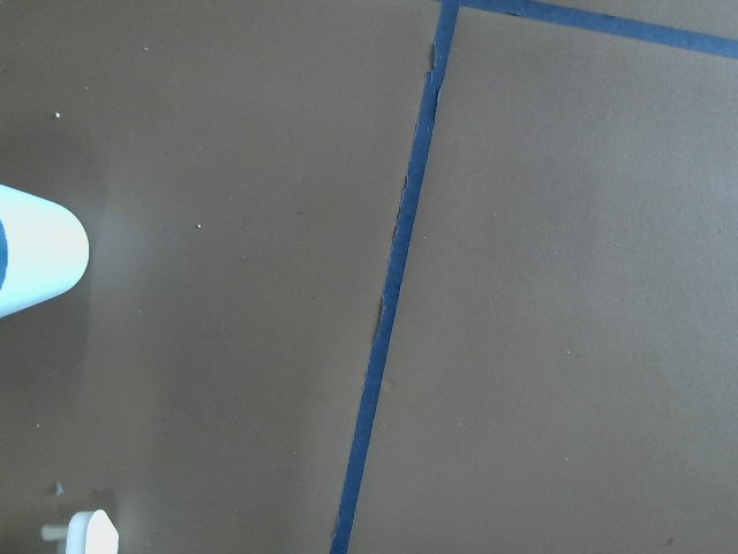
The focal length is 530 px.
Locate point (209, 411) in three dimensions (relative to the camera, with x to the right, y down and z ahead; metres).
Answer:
(-0.097, 0.082, 0.322)

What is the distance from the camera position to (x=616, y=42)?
0.987ft

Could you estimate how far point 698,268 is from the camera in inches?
12.08

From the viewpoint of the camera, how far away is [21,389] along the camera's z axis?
32.5 cm

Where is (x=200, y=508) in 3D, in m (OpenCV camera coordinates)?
(-0.104, 0.142, 0.325)

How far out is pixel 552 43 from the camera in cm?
30.2

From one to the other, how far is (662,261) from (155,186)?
299mm

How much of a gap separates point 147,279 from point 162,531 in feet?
0.508

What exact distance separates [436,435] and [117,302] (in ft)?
0.679

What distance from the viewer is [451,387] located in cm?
31.6

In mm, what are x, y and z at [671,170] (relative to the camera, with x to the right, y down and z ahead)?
(172, -60, 304)

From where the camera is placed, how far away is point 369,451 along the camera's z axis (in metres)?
0.320

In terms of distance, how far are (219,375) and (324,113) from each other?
6.58 inches

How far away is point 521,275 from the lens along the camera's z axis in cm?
31.1

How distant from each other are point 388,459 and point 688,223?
22.3cm

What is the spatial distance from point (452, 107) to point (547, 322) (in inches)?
5.35

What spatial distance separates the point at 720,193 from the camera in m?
0.304

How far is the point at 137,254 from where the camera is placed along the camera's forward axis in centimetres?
31.8
